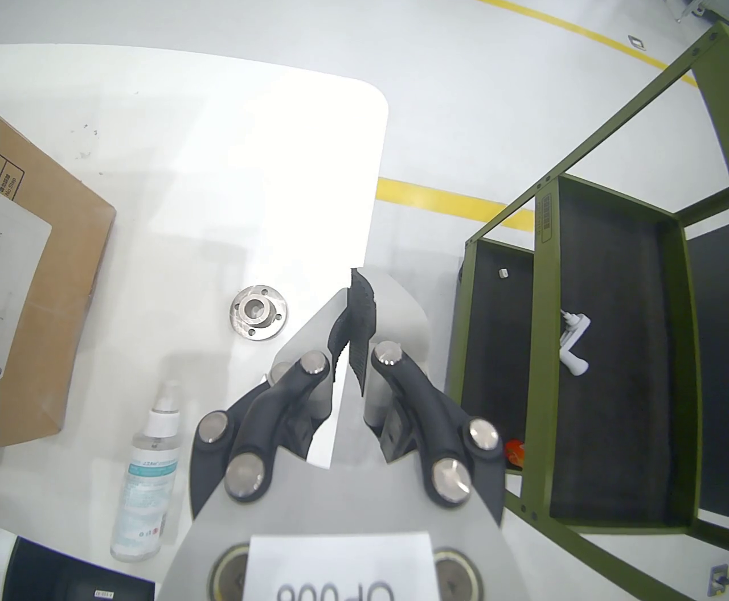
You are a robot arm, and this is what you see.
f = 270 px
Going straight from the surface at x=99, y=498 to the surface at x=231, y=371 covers 6.4in.
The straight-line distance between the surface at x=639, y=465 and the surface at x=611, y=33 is 99.2in.
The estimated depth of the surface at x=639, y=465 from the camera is 18.6in.
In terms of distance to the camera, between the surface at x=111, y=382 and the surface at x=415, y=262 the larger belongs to the surface at x=415, y=262.
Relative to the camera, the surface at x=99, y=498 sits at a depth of 9.1in.
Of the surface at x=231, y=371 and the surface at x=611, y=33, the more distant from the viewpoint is the surface at x=611, y=33.
